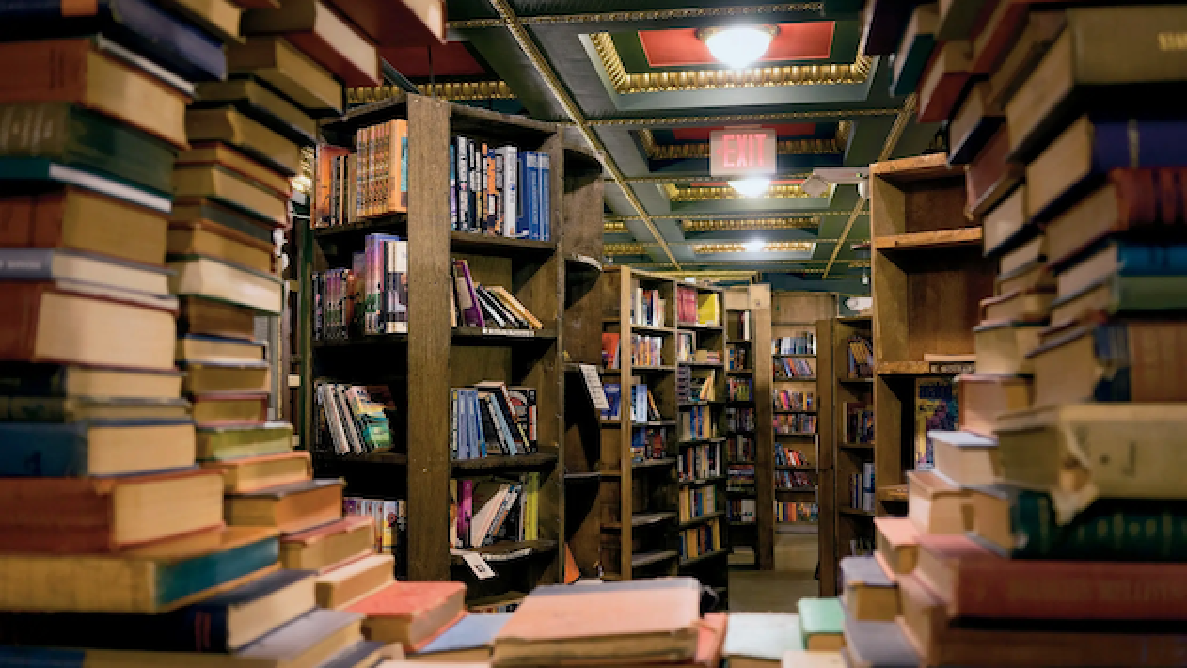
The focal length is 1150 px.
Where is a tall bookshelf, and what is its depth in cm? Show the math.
Pixel: (446, 345)
Endpoints: (427, 100), (469, 601)
Size in the image = sqrt((469 - 427)^2 + (601 - 100)^2) = 503 px
Real size ≈ 196.4 cm
Distance = focal length * real size / size in the image = 1150 * 196.4 / 503 = 449.0 cm
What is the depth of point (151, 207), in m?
2.384
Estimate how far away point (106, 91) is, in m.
2.295
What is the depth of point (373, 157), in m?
4.368
